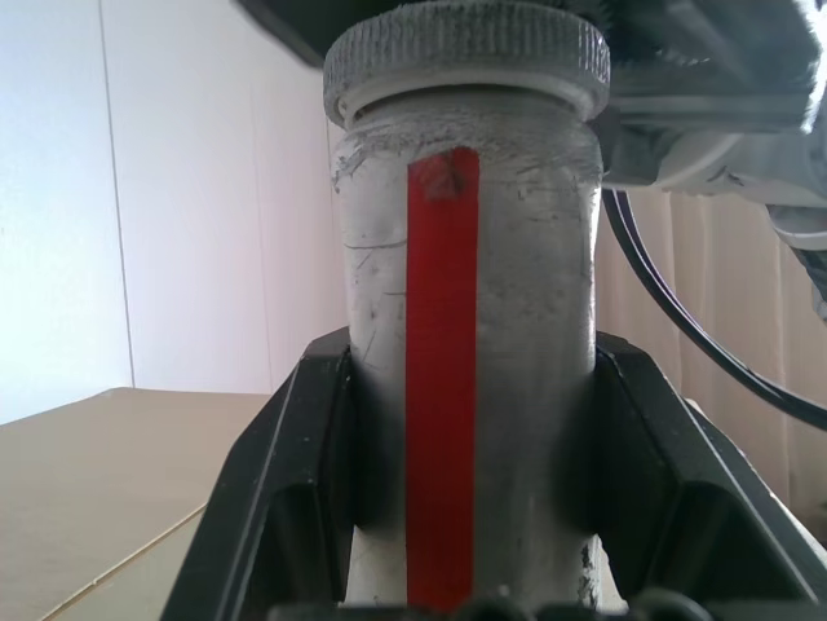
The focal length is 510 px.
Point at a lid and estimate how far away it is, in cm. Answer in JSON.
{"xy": [465, 58], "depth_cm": 6.1}
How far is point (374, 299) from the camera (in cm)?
7.1
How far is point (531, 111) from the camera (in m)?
0.06
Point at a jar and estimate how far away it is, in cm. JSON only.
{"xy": [465, 388], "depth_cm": 6.7}
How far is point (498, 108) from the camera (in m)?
0.06
